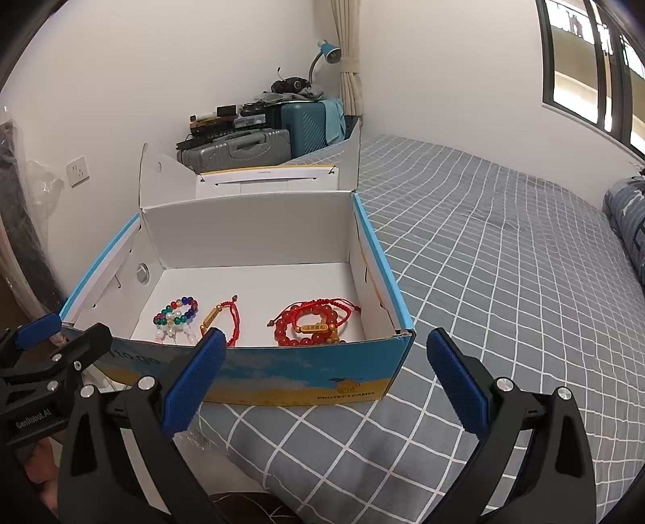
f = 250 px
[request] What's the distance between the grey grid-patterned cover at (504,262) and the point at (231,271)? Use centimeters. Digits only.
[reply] 51.5
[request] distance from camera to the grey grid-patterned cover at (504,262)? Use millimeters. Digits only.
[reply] 416
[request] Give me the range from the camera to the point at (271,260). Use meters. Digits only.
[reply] 0.383
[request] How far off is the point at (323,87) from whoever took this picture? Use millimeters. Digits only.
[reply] 1170
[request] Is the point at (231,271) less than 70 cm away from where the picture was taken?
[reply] Yes
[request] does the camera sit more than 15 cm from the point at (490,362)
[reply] Yes
